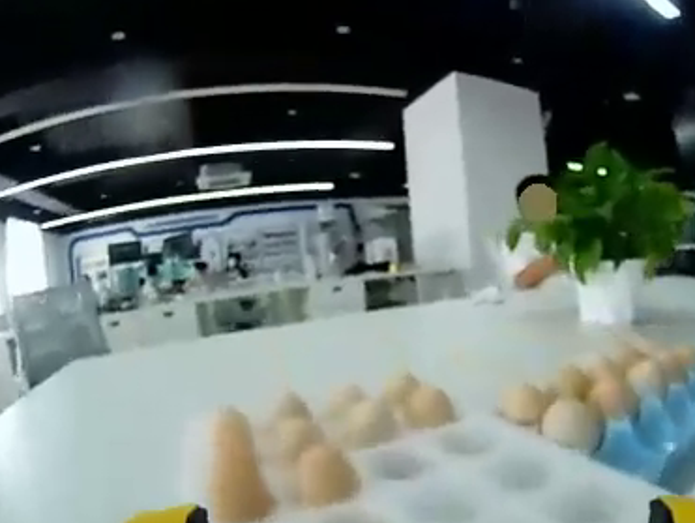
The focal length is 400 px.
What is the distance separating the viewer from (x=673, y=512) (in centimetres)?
5.8

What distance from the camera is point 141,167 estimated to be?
4684 millimetres

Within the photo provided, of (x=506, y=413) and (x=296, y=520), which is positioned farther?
(x=506, y=413)

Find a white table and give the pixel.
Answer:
(53, 447)

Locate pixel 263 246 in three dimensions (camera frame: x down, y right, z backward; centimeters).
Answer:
(-23.0, -119.4, -555.1)

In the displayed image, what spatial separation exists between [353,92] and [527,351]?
3857 mm

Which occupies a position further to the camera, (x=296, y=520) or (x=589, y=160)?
(x=589, y=160)

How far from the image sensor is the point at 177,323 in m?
2.441

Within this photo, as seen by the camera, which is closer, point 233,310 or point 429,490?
point 429,490

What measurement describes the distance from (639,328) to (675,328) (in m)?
0.075

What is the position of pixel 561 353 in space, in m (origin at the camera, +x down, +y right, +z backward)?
(0.130, 0.311, -0.511)

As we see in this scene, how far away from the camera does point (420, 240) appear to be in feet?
13.348

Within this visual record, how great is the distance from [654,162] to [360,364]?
183.15 inches

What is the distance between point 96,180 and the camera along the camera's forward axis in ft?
15.067

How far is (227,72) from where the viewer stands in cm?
313.9

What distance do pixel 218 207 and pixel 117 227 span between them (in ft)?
5.291

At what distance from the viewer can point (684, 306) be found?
70.5 centimetres

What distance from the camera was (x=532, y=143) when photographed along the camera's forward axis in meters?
3.485
